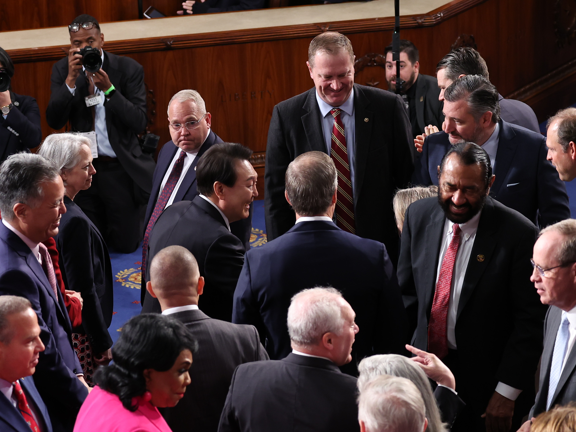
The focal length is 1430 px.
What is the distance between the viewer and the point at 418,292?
5.67m

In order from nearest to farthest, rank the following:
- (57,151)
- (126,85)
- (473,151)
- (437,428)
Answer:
(437,428)
(473,151)
(57,151)
(126,85)

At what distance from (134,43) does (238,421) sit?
7559 millimetres

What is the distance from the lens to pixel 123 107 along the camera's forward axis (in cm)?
1033

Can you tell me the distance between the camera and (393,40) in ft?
29.4

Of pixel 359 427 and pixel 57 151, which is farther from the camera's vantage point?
pixel 57 151

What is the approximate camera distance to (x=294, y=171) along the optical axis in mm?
5375

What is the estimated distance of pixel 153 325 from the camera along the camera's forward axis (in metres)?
4.11

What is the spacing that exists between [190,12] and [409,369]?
1007 centimetres

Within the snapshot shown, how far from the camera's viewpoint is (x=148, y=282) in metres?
5.25

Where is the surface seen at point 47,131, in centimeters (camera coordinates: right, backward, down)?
(-194, -1152, -68)

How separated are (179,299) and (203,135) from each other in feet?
9.86

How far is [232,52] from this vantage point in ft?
38.5

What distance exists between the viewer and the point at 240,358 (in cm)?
468

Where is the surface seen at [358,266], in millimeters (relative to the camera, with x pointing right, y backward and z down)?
(250, -5073, 178)

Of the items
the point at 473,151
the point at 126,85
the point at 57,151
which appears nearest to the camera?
the point at 473,151

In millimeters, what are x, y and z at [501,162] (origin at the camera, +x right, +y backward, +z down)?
(961, -6426, -240)

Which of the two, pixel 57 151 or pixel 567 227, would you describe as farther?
pixel 57 151

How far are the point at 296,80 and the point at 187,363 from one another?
7.99m

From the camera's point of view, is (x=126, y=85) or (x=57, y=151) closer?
(x=57, y=151)

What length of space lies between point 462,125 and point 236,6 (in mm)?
7714

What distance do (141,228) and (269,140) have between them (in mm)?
4545

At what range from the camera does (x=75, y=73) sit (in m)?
10.2
